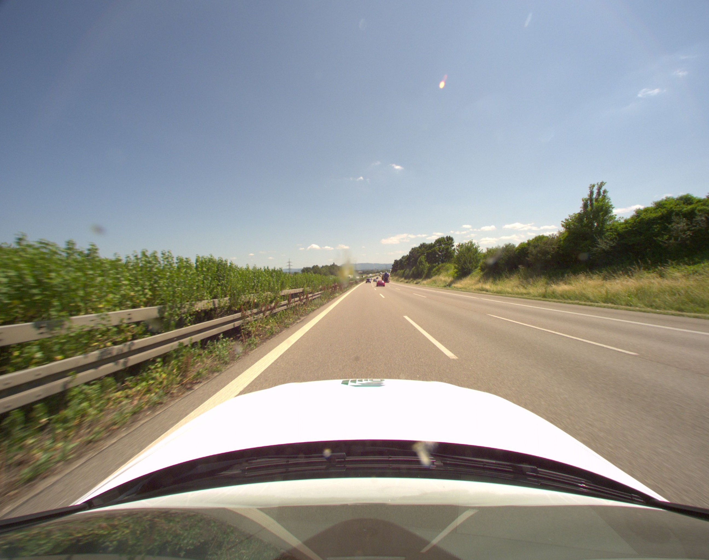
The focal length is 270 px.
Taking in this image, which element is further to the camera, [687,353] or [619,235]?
[619,235]

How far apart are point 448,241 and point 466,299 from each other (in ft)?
202

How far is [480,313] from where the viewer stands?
11894mm

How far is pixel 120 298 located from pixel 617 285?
955 inches

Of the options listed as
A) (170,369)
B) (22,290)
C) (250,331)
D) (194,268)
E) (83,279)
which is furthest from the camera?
(250,331)

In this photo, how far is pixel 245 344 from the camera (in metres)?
5.86

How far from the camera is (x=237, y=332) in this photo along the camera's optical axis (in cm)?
710

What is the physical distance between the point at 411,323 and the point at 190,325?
259 inches

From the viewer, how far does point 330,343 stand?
6371 mm

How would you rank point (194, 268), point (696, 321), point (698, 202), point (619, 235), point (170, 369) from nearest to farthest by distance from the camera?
point (170, 369)
point (194, 268)
point (696, 321)
point (698, 202)
point (619, 235)

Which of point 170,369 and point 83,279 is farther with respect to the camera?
point 170,369

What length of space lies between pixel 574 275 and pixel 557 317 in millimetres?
15272

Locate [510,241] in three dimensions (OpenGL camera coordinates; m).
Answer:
(20.88, 5.01, -36.63)

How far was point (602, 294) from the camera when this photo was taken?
1712 cm

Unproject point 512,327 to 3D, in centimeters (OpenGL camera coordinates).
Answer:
(481, -152, -835)

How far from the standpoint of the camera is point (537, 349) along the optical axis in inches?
224

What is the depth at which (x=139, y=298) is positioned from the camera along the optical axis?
13.4 ft

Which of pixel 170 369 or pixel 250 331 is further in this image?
pixel 250 331

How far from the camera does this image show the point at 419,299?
64.9ft

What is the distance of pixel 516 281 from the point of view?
96.8 feet

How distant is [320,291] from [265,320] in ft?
40.2

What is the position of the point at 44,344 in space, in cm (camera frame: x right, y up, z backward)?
(-345, -72, -291)

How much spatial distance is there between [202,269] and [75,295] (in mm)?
2578
